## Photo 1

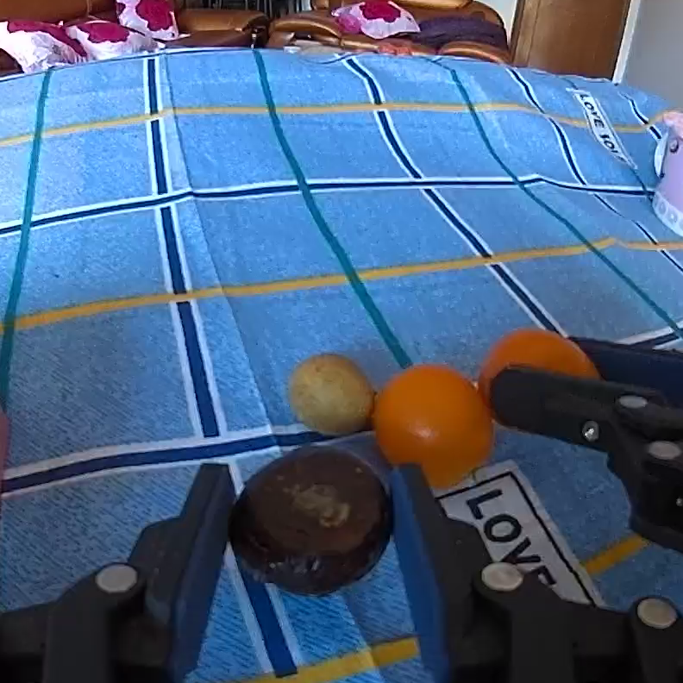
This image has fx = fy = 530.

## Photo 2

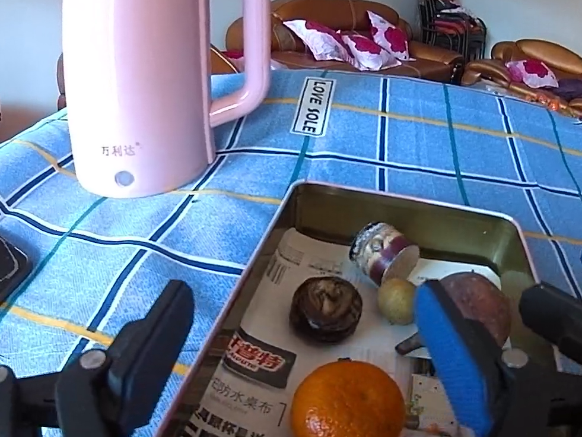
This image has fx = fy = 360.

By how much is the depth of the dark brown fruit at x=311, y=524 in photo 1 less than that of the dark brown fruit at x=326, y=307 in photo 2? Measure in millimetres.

65mm

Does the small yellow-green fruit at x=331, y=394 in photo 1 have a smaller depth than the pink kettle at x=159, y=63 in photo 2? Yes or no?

yes

